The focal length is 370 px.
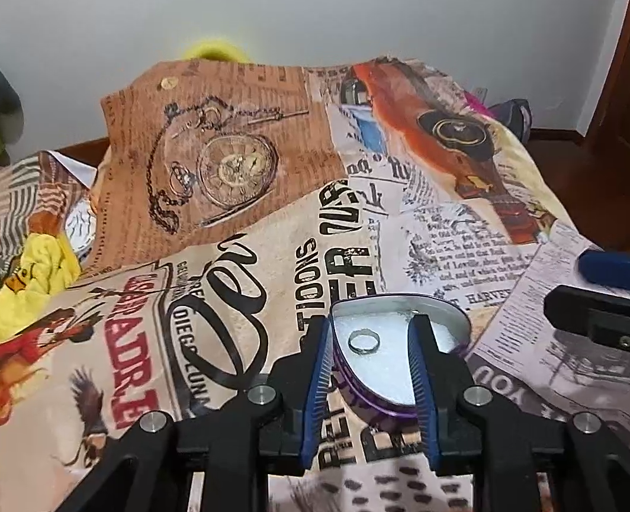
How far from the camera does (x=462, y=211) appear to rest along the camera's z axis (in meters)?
0.372

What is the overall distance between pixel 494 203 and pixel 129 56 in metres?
1.371

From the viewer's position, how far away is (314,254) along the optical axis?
0.326 meters

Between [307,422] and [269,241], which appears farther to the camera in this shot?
[269,241]

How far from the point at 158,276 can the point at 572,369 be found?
43.7 cm

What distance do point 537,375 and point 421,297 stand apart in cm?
11.2

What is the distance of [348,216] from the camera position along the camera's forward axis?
0.367m

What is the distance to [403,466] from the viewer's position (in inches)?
7.42

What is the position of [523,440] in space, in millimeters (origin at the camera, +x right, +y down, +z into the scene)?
(41, 39, 59)

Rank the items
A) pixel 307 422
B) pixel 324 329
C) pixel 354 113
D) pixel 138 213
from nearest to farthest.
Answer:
pixel 307 422 < pixel 324 329 < pixel 138 213 < pixel 354 113

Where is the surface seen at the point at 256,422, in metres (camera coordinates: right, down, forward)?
(-0.014, 0.037, 0.074)

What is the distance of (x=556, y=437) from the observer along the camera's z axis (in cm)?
5.9

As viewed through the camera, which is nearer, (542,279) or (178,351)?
(178,351)

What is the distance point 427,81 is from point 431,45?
2.802 feet

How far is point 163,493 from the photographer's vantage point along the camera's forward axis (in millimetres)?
56

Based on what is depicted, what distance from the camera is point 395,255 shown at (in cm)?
33.1

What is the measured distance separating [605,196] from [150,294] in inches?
79.48

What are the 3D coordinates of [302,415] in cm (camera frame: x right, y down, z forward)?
(-0.4, 3.6, 7.8)

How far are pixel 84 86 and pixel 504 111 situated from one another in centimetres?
181.7

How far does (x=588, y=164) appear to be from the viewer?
1627 millimetres

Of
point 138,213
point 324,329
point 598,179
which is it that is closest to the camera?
point 324,329

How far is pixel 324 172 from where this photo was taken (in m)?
0.483
